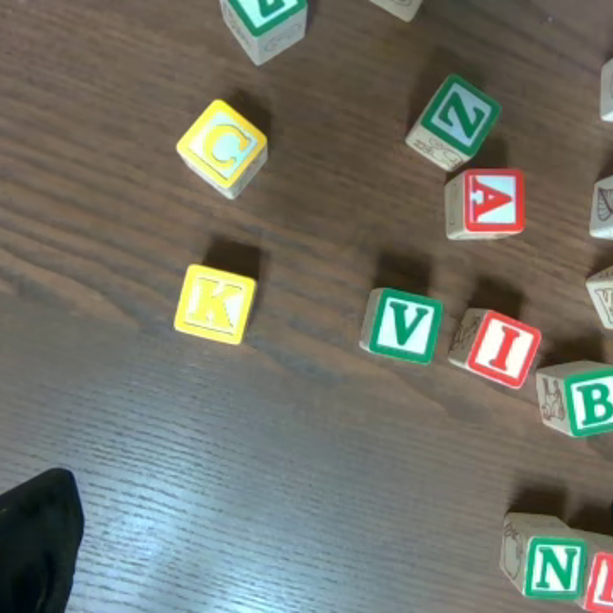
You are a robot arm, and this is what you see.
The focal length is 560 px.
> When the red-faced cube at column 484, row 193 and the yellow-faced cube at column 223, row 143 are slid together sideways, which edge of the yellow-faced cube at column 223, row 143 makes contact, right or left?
right
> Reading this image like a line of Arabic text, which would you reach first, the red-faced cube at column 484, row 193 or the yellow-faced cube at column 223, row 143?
the red-faced cube
